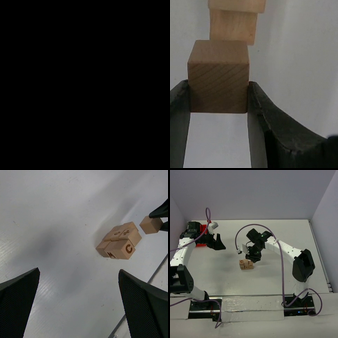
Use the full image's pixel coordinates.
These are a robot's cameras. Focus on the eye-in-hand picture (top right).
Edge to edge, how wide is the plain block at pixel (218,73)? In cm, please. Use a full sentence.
The plain block at pixel (218,73) has a width of 2.9 centimetres.
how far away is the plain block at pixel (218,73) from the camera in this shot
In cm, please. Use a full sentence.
The plain block at pixel (218,73) has a depth from the camera of 13.0 centimetres.
